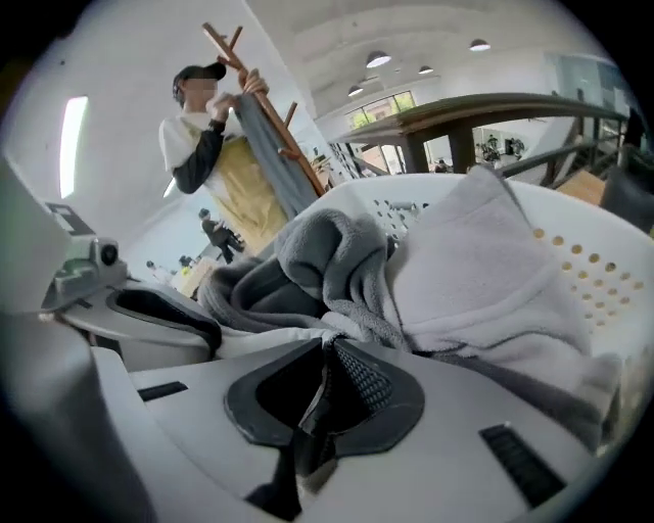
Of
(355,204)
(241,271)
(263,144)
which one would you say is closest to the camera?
(241,271)

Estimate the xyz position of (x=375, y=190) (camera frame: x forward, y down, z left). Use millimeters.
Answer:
(160, -84, -53)

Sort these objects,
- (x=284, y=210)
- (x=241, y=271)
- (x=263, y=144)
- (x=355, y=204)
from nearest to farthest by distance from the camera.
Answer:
1. (x=241, y=271)
2. (x=355, y=204)
3. (x=263, y=144)
4. (x=284, y=210)

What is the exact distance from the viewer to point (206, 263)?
272.8 centimetres

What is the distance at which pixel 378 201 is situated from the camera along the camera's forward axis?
168 millimetres

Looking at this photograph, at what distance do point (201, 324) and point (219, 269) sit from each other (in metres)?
0.082

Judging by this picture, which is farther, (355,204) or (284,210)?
(284,210)

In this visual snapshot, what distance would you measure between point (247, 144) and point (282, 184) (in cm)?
20.5

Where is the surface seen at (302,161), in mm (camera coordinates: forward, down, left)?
(480, -360, 88)

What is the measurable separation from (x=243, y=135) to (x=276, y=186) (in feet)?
0.752

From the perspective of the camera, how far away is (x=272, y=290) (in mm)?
155

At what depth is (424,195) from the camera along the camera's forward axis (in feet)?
0.383

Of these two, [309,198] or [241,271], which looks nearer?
[241,271]

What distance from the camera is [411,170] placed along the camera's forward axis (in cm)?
31.1

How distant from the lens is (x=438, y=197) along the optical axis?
0.106 m

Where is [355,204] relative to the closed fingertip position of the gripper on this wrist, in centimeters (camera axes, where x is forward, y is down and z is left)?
(9.0, -13.3, -4.3)

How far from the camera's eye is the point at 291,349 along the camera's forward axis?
8.5 centimetres

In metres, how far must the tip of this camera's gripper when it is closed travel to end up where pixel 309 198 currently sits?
0.527

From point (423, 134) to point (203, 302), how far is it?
0.461 metres

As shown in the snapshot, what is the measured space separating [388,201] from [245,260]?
0.576 feet

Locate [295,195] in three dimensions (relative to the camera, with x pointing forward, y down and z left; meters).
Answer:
(0.528, -0.251, 0.118)

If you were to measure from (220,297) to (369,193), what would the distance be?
0.643 ft

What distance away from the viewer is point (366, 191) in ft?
0.568

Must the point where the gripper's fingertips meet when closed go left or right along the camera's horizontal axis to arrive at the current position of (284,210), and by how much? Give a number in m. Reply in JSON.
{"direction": "left", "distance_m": 0.170}

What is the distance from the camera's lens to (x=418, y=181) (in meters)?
0.113
